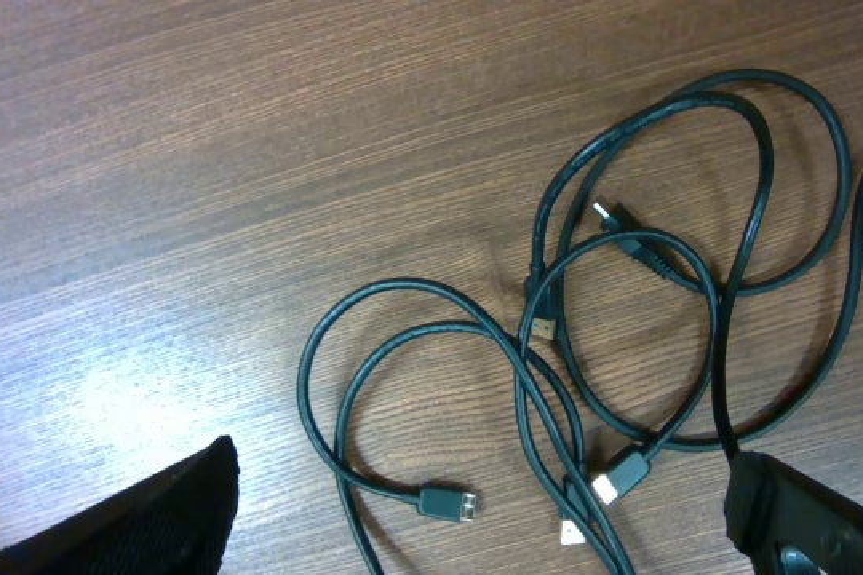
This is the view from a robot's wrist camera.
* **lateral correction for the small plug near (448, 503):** left
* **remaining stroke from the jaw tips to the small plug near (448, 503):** 10.6 cm
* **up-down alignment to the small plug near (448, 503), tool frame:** down 12.2 cm
